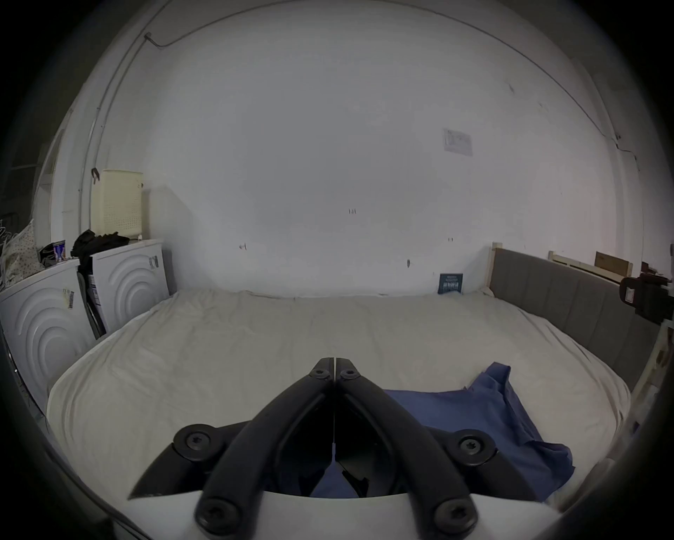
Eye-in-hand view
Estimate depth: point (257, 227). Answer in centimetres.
About 107.2 cm from the camera.
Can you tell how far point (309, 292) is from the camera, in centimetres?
Depth: 115.4 cm.
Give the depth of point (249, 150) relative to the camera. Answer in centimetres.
That's 96.4 cm.
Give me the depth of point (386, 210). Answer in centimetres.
The depth is 104.8 cm.
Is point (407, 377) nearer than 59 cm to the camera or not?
Yes
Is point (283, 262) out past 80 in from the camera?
No
